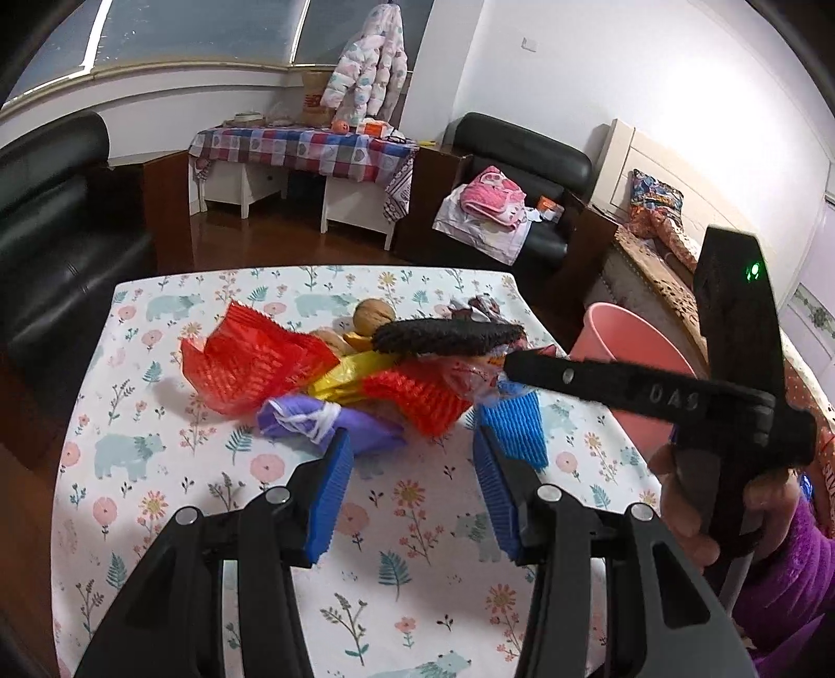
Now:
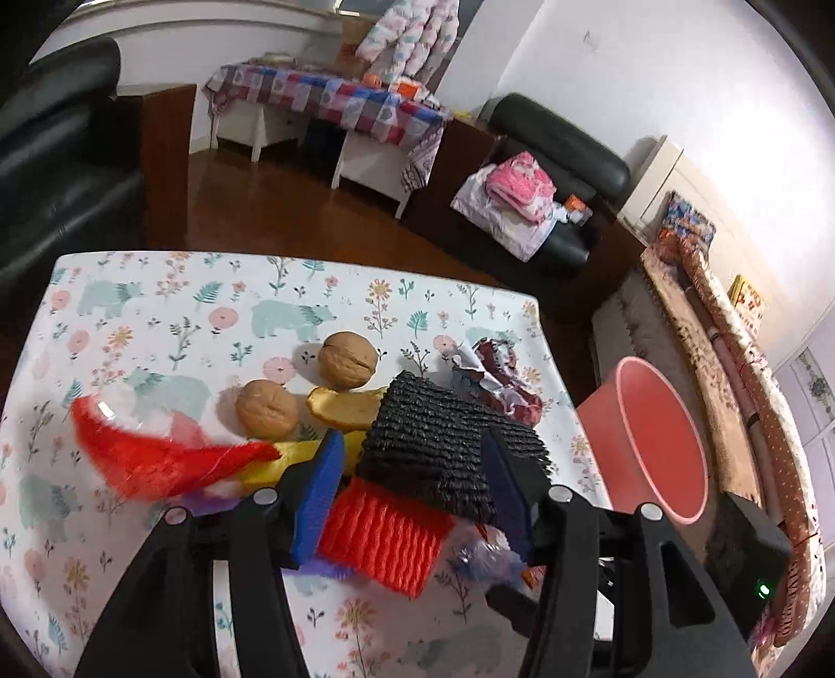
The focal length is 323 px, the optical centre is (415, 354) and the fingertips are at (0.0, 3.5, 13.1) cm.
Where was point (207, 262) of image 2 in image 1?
[254, 274]
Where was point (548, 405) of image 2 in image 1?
[533, 341]
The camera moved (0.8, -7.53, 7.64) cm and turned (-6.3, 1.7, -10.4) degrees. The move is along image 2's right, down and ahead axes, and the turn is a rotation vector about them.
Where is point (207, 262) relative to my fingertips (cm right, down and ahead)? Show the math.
Match in image 1: (254, 274)
Lens distortion: large, but it mostly cancels out here
Without the rotation = (254, 274) rotated by (6.3, -1.7, 10.4) degrees = (257, 203)
Shift in y = 203 - 262 = -59 px
Pixels from centre = 203 - 354 = -151 px
Depth = (focal length * move down - pixels from centre * move ahead) / shift = (323 * (-7.53) - (-151) * 7.64) / (-59) = (-2432.19 - (-1153.64)) / (-59) = -1278.55 / (-59) = 21.7 cm
Right of the camera: about -17.0 cm
Down from the camera: about -7.5 cm
From the fingertips = (right, down, depth) - fingertips = (-17.0, -7.5, 21.7) - (0.0, 3.5, 13.1) = (-17.0, -11.0, 8.6) cm
If I closed now, would that point be between the fingertips? no
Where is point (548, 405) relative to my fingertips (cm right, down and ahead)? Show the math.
Match in image 1: (533, 341)
Lens distortion: small
Without the rotation = (533, 341) rotated by (6.3, -1.7, 10.4) degrees = (527, 326)
Shift in y = 326 - 405 = -79 px
Pixels from centre = 326 - 354 = -28 px
Depth = (focal length * move down - pixels from centre * move ahead) / shift = (323 * (-7.53) - (-28) * 7.64) / (-79) = (-2432.19 - (-213.92)) / (-79) = -2218.27 / (-79) = 28.1 cm
Right of the camera: about 12.5 cm
Down from the camera: about 4.8 cm
From the fingertips = (right, down, depth) - fingertips = (12.5, 4.8, 28.1) - (0.0, 3.5, 13.1) = (12.5, 1.3, 15.0) cm
If I closed now, would that point be between the fingertips? no
